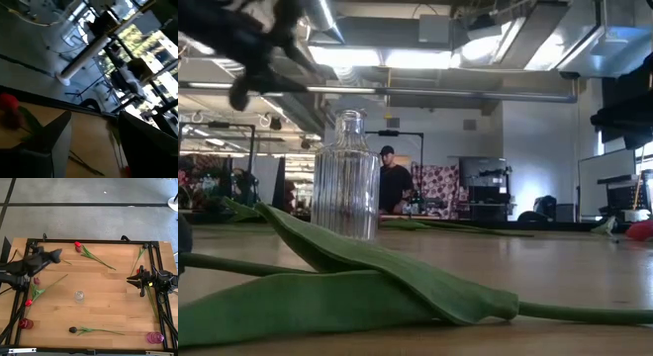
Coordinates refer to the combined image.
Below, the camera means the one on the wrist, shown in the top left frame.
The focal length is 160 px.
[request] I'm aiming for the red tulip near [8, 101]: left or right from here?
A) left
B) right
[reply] A
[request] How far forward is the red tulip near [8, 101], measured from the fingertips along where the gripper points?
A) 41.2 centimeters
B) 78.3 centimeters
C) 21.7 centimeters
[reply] C
